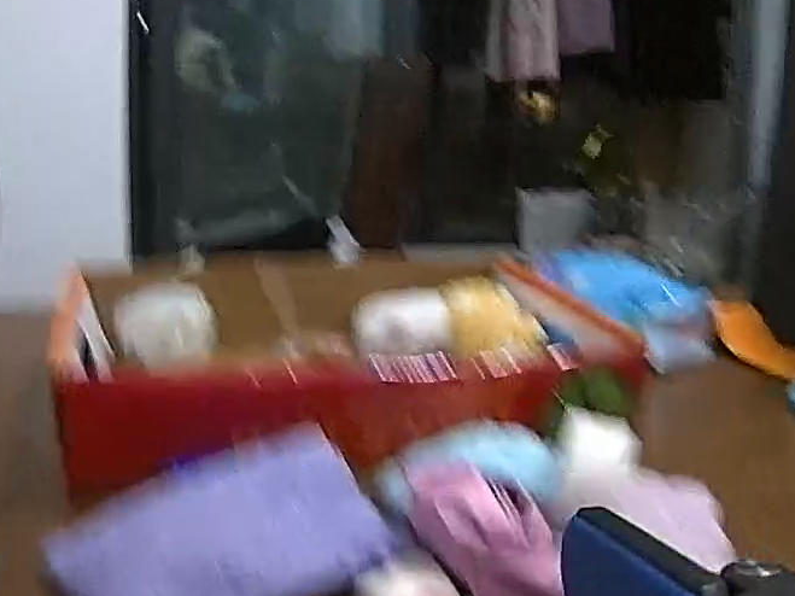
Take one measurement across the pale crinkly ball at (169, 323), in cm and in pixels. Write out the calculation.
Real size: about 6.8 cm
Edges: (113, 332), (215, 317)
Size in the image = sqrt((215 - 113)^2 + (332 - 317)^2) = 103 px
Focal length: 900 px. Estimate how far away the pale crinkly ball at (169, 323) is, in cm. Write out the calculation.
Distance = focal length * real size / size in the image = 900 * 6.8 / 103 = 59.4 cm
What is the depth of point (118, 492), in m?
0.432
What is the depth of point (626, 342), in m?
0.485
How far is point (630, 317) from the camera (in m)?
0.621
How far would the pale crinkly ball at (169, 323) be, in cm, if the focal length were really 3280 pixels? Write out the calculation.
Distance = focal length * real size / size in the image = 3280 * 6.8 / 103 = 216.5 cm
